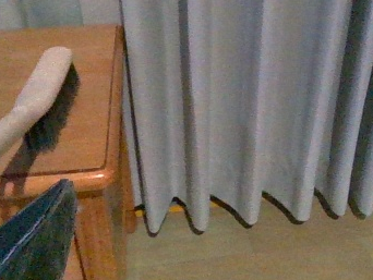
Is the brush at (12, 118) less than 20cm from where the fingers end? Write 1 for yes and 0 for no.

0

